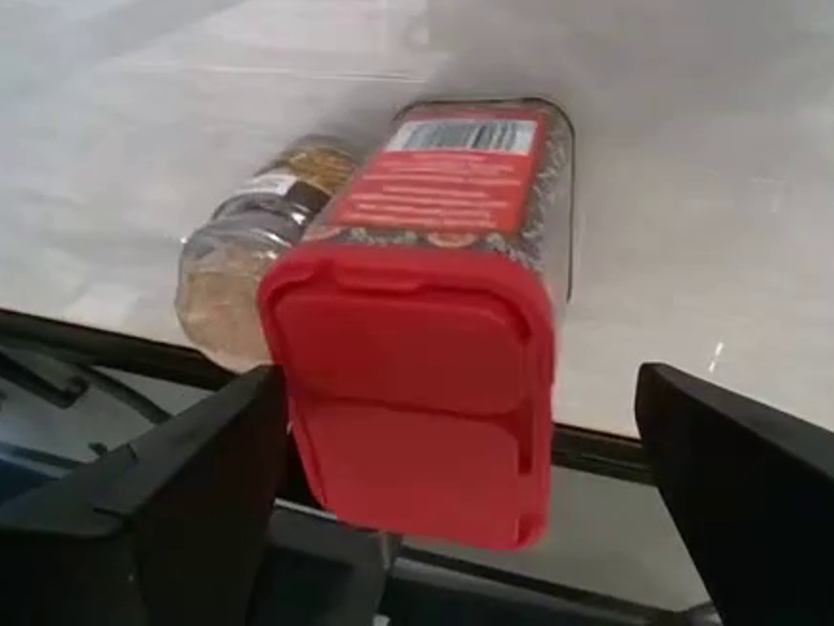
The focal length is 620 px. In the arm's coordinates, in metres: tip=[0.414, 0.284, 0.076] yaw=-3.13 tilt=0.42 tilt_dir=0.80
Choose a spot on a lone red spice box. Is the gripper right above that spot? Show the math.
Lone red spice box: at (423, 351)
Going straight down, the gripper lands at: (469, 388)
Error right in the image: about -0.006 m
Error up in the image: about 0.014 m
Image right, in the arm's axes = (cos(yaw), sin(yaw)) = (cos(-3.13), sin(-3.13)) = (-1.000, -0.012)
Image up, in the arm's axes = (-sin(yaw), cos(yaw)) = (0.012, -1.000)
Move = error right * image right + error up * image up = -0.006 * (-1.000, -0.012) + 0.014 * (0.012, -1.000) = (0.006, -0.014) m
New position = tip + move = (0.414, 0.284) + (0.006, -0.014) = (0.420, 0.270) m
Distance to move = sqrt(0.006^2 + (-0.014)^2) = 0.015 m
Lined up (within 0.02 m)? 0.015 < 0.02, so yes
